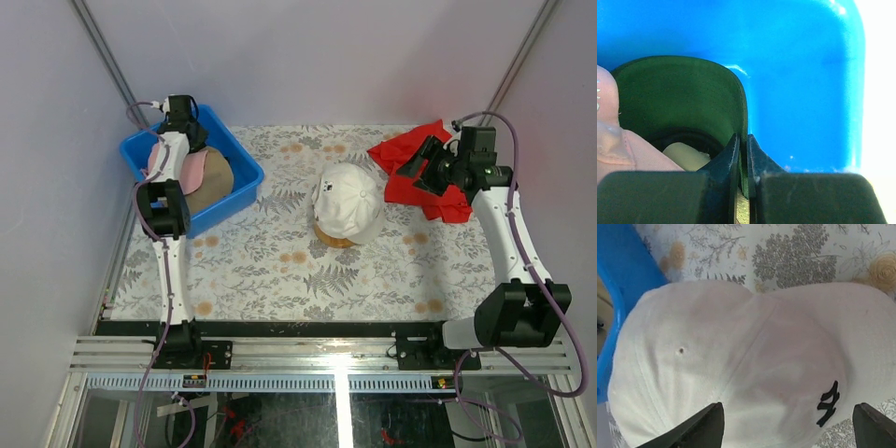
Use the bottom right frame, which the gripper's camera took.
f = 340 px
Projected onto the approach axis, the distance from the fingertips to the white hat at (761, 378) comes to 53 mm.
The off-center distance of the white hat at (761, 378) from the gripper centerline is 19 mm left.
